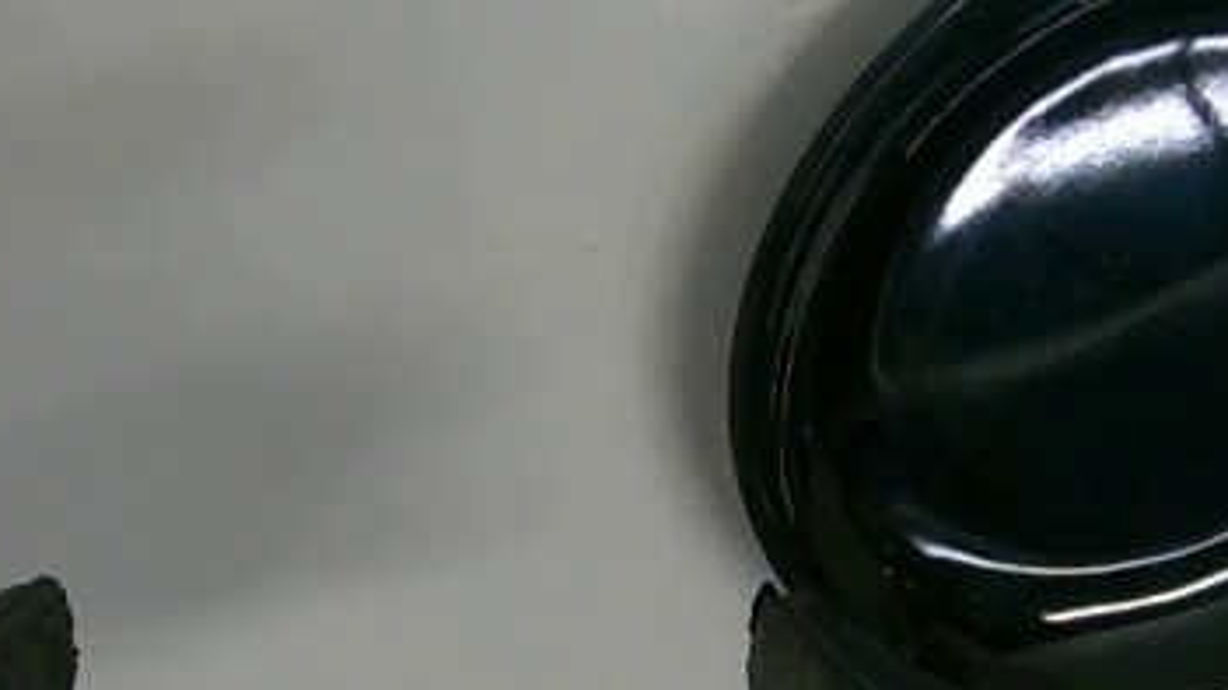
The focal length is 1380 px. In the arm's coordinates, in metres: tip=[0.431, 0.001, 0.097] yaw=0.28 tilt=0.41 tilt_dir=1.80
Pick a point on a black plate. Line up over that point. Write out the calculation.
Black plate: pixel (1152, 359)
Going straight down, the gripper lands at: (415, 328)
Gap right in the image ≈ 0.122 m
Gap up in the image ≈ -0.005 m
Image right, in the arm's axes = (cos(yaw), sin(yaw)) = (cos(0.28), sin(0.28)) = (0.961, 0.276)
Image up, in the arm's axes = (-sin(yaw), cos(yaw)) = (-0.276, 0.961)
Move = gap right × image right + gap up × image up = 0.122 × (0.961, 0.276) + (-0.005) × (-0.276, 0.961) = (0.119, 0.029) m
New position = tip + move = (0.431, 0.001) + (0.119, 0.029) = (0.550, 0.030) m
Distance to move = √(0.119² + 0.029²) = 0.122 m
Lined up already (within 0.02 m)? 0.122 ≥ 0.02, so no
